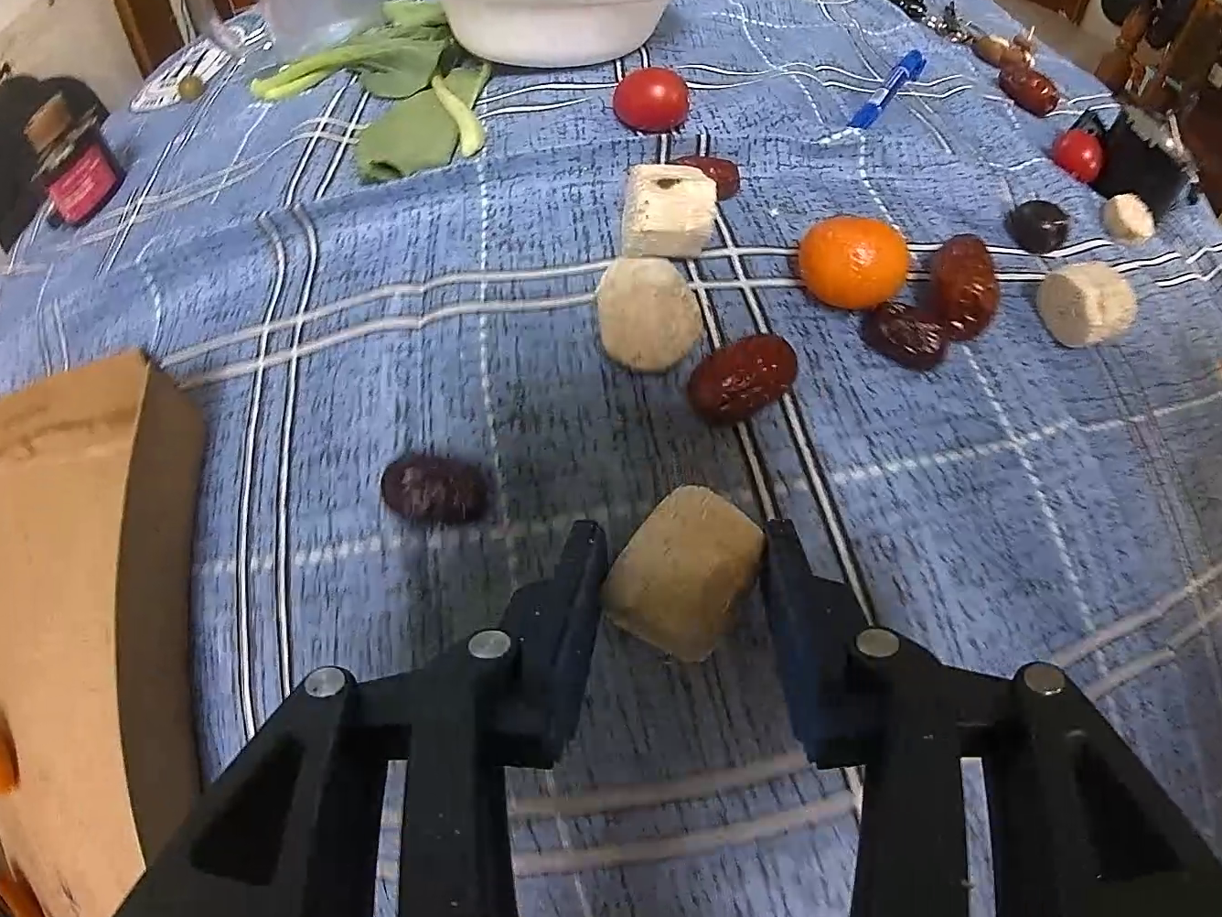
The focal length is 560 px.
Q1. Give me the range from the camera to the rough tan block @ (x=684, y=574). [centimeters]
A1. about 10.4 cm

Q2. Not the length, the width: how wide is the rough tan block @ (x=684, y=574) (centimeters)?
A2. about 2.5 cm

